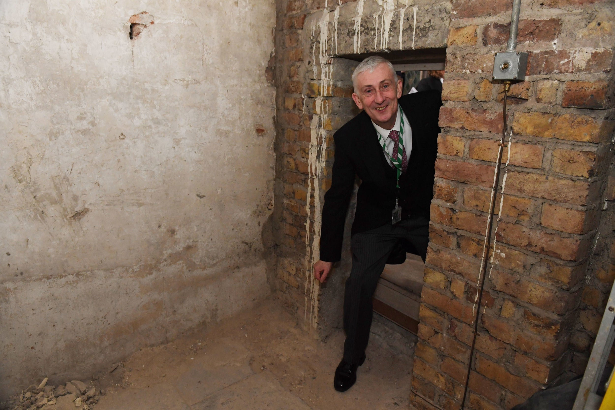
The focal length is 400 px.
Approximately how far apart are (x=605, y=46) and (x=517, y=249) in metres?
0.73

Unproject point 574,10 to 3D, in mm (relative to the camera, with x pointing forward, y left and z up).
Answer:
(1295, -865, 630)

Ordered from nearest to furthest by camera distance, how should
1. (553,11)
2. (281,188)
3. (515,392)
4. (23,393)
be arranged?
(553,11), (515,392), (23,393), (281,188)

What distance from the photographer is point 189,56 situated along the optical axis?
2.25 meters

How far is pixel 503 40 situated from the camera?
1456 mm

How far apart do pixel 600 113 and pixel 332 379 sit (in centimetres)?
185

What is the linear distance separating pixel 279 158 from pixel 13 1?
1586 millimetres

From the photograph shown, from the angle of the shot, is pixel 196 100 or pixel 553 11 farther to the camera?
pixel 196 100

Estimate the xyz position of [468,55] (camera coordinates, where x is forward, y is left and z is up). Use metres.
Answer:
(1.56, -0.63, 0.58)

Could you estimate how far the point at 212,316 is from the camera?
2.70 metres

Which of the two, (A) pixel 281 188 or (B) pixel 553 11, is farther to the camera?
(A) pixel 281 188

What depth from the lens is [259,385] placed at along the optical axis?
2262 millimetres

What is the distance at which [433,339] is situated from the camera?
1867mm

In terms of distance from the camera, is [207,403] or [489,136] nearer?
[489,136]

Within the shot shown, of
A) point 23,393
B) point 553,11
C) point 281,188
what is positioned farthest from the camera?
point 281,188

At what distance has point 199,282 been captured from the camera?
260cm

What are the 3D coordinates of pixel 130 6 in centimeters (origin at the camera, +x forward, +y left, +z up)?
(202, 89, 100)

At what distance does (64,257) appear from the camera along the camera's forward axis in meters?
2.04

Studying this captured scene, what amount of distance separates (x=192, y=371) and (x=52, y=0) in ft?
6.65

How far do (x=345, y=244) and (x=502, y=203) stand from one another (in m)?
1.17

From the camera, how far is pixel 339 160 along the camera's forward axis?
7.34 ft

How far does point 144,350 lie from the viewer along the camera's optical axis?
7.95 ft

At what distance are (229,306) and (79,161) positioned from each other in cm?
135
